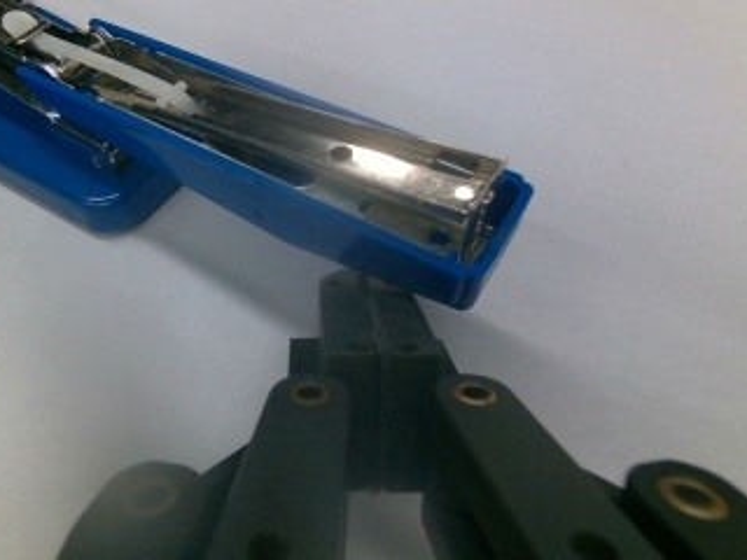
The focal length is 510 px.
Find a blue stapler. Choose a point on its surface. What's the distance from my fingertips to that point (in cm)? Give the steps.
Where the fingertips would meet: pixel (354, 308), depth ≈ 11.2 cm
Blue stapler: pixel (89, 113), depth ≈ 11.2 cm
Forward = object depth − fingertip depth = 11.2 − 11.2 = 0.0 cm
Right of the fingertips ≈ -5.9 cm
Down from the fingertips ≈ -4.3 cm
Straight-line distance = √(forward² + right² + down²) = √(0.0² + (-5.9)² + (-4.3)²) = 7.3 cm
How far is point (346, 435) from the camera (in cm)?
6.1
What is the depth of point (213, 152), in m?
0.097
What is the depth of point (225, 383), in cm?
10.9
